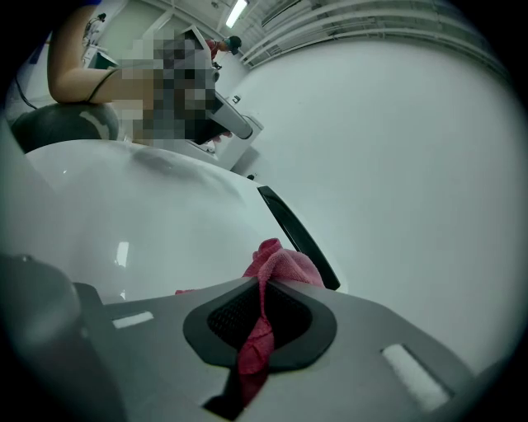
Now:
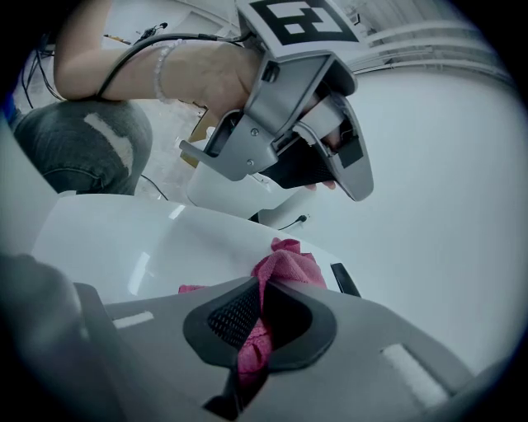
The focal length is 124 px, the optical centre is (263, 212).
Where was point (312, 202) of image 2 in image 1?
[257, 163]
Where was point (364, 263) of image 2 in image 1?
[302, 197]
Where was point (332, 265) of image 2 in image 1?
[258, 187]
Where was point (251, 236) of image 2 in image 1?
[178, 160]
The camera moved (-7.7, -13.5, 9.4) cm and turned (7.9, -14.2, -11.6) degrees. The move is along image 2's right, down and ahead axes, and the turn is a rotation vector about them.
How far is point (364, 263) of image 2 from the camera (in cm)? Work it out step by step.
In image 1: (302, 197)
Lens distortion: too large to triangulate
Depth by eye: about 35.8 cm
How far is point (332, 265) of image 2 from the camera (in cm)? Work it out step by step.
In image 1: (258, 187)
Lens distortion: too large to triangulate
Depth by eye: about 24.4 cm
